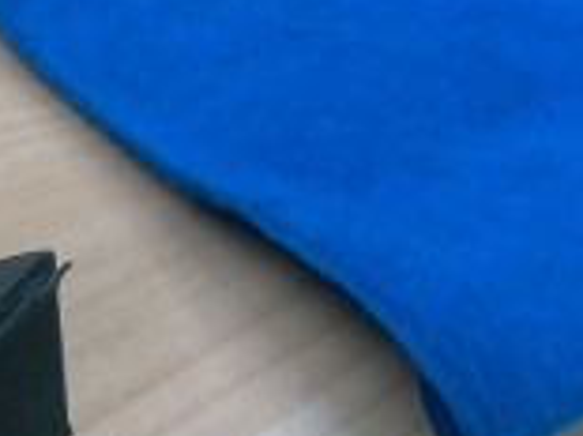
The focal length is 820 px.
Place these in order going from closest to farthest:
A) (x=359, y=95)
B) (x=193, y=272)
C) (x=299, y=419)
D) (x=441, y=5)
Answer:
(x=299, y=419) → (x=193, y=272) → (x=359, y=95) → (x=441, y=5)

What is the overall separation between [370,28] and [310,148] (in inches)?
2.13

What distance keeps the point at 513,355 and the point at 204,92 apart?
0.348 ft

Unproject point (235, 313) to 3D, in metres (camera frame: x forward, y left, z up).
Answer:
(0.179, 0.013, -0.021)

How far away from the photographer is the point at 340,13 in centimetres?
24.7

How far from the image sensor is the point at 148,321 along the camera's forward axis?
0.579 feet

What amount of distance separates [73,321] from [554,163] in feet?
0.414

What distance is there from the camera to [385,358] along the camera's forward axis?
17.4cm

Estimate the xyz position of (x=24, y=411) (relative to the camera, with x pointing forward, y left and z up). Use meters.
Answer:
(0.084, 0.028, -0.020)

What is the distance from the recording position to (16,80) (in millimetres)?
225

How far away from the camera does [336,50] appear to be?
236 mm

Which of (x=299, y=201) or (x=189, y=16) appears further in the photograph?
(x=189, y=16)

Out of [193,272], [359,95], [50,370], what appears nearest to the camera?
[50,370]

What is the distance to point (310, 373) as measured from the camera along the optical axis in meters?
0.171

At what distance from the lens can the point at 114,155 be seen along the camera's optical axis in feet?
0.683

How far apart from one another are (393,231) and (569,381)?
0.052 m

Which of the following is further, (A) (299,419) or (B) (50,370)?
(A) (299,419)

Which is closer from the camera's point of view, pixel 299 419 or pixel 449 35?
pixel 299 419

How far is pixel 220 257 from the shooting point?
18.9 centimetres

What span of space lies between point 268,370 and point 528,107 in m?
0.108

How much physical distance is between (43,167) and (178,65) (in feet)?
0.159

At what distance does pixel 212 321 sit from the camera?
17.8 cm

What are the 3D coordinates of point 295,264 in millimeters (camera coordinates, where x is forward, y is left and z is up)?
(189, -1, -11)
